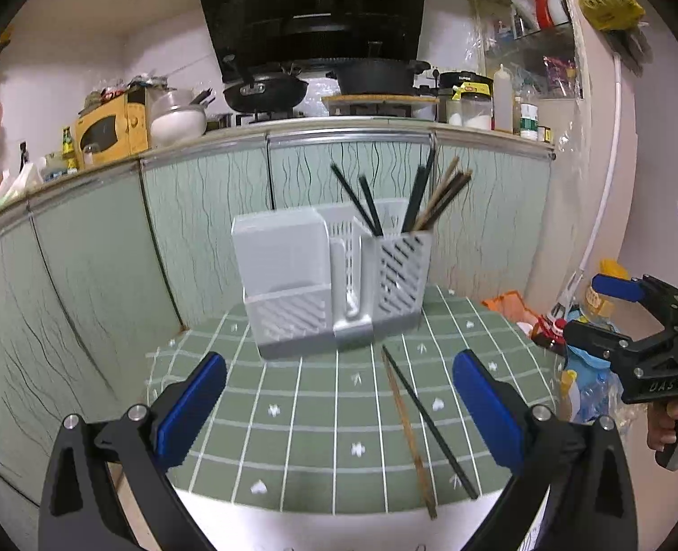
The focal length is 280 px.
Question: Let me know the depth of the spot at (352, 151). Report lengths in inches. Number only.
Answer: 26.7

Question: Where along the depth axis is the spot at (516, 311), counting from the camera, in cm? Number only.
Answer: 75.4

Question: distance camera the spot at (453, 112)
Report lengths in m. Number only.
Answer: 0.723

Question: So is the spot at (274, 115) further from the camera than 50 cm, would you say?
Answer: Yes.

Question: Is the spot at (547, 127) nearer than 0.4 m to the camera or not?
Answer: No.

